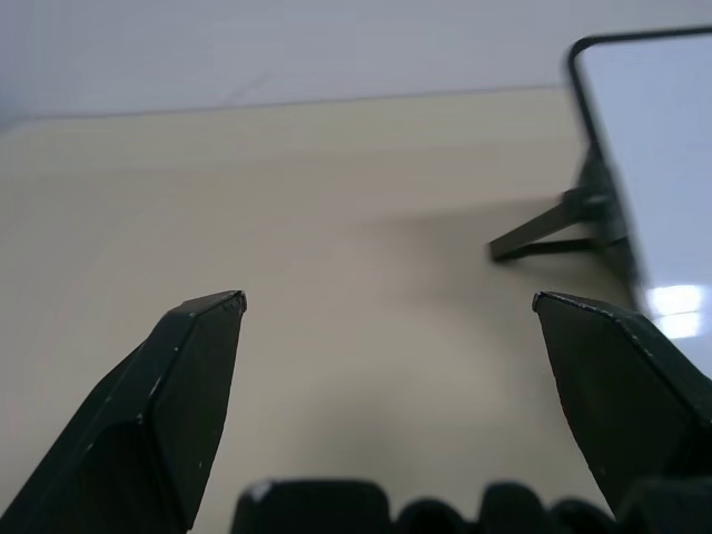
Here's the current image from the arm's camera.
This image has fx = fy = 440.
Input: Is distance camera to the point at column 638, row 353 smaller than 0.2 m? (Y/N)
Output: Y
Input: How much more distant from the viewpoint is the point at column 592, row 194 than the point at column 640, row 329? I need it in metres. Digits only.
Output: 0.106
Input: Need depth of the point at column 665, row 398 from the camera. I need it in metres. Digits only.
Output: 0.063
